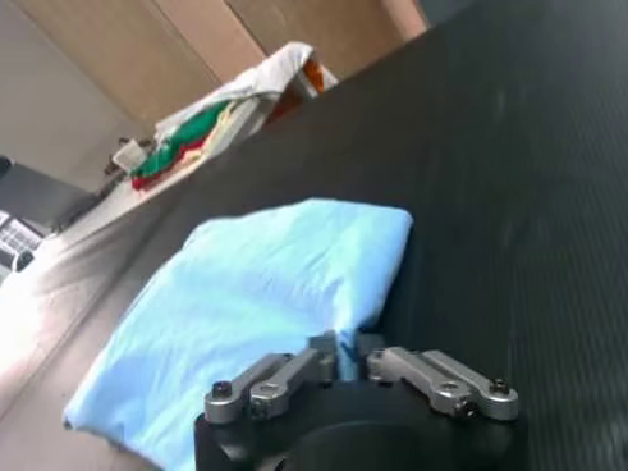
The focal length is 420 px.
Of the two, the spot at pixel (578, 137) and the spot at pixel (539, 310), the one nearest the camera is the spot at pixel (539, 310).
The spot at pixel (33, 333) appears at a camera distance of 0.747 m.
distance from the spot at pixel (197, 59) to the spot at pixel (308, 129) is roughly 1.843 m
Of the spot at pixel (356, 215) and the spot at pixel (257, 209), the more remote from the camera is the spot at pixel (257, 209).
